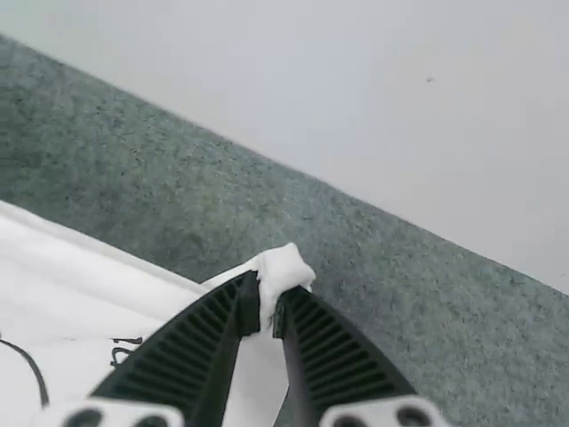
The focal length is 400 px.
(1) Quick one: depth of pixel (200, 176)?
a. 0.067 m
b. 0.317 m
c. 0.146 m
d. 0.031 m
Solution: b
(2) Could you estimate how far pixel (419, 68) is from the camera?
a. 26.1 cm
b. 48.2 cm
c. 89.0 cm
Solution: a
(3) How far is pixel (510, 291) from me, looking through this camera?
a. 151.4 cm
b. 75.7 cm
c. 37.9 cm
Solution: c
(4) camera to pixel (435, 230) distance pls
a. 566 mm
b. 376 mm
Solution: b
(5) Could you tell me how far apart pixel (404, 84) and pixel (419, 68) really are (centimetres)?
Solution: 1.5 cm
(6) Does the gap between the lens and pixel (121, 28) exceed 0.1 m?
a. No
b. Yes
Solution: b
